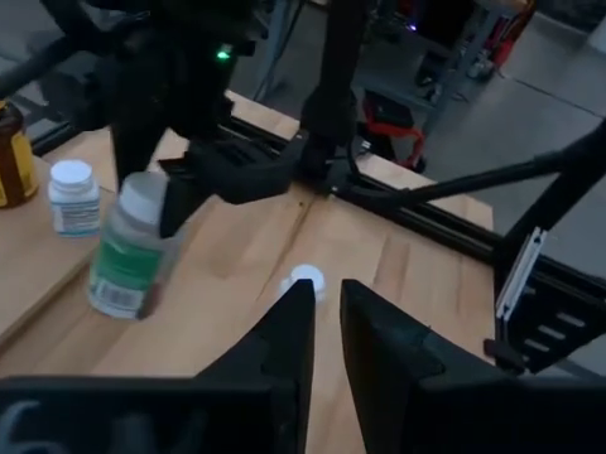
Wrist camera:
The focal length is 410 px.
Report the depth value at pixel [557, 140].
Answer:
137.8 inches
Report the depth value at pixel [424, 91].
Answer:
114.0 inches
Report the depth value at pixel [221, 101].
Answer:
10.3 inches
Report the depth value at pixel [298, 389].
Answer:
2.4 inches
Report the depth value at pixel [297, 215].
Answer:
26.7 inches
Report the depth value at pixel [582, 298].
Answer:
27.9 inches
